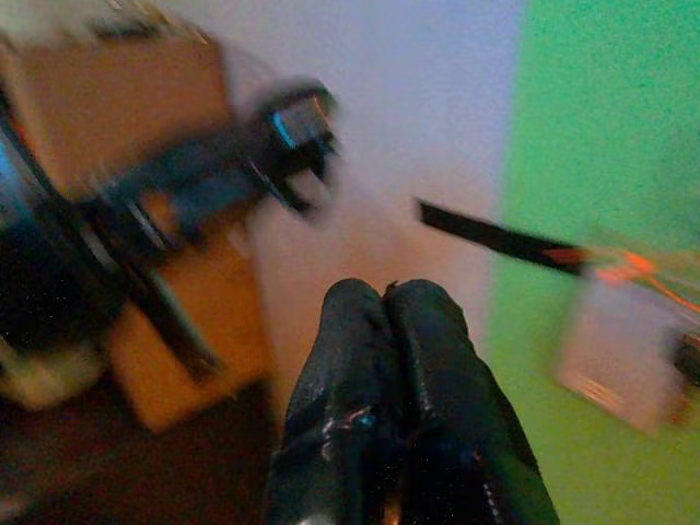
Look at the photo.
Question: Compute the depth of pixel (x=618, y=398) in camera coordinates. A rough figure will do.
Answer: 25 cm

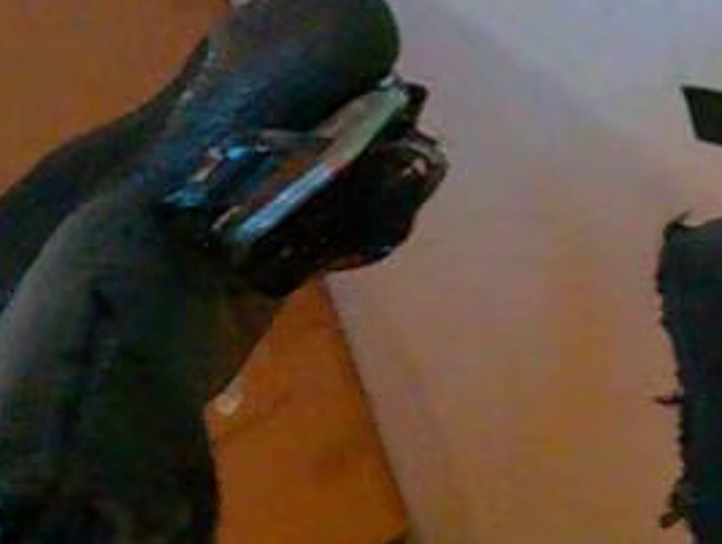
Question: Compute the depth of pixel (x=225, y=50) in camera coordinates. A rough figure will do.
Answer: 11 cm

